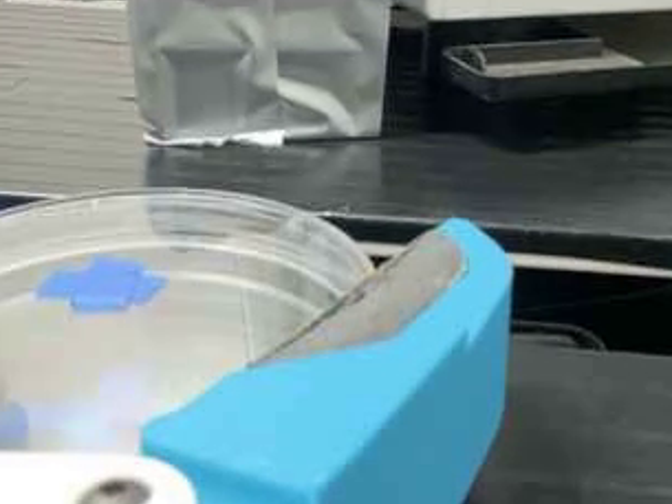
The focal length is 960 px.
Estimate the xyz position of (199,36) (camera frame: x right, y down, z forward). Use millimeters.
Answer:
(-48, -76, 338)

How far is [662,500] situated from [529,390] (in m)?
0.04

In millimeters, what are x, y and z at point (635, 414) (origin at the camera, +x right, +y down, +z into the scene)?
(62, 34, 200)

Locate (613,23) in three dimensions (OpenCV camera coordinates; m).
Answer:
(0.129, -0.106, 0.430)

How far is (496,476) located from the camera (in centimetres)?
18.4

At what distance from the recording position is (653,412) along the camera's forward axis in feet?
0.66

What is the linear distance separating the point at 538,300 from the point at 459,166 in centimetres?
6.3

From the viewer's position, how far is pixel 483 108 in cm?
38.8

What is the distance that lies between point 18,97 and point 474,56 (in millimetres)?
191

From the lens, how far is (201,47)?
0.34 m

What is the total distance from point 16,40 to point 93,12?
71 millimetres

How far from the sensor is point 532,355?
0.22m

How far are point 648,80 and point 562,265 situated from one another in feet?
0.34

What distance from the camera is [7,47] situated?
479mm

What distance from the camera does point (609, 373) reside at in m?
0.21

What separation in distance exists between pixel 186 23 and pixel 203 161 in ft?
0.16

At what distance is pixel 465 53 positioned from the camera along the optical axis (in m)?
0.35

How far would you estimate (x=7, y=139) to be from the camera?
0.36 metres
